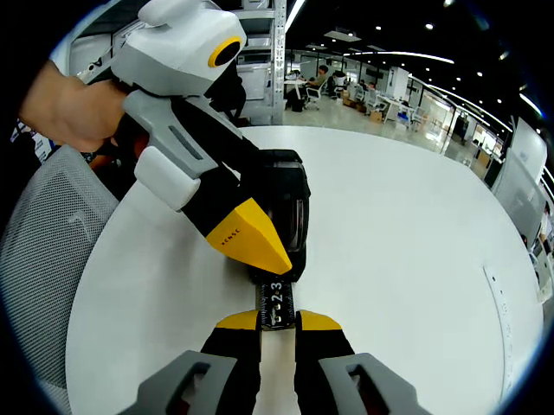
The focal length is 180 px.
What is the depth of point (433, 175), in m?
0.33
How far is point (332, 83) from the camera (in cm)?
412.3
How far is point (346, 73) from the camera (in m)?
3.91
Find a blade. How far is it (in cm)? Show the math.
Pixel: (275, 303)
Edge pixels: (260, 304), (293, 304)
Size in the image = 293 − 260 = 33 px
Actual size ≈ 2.2 cm
Depth = focal length × actual size ÷ size in the image = 180 × 2.2 ÷ 33 = 12.0 cm
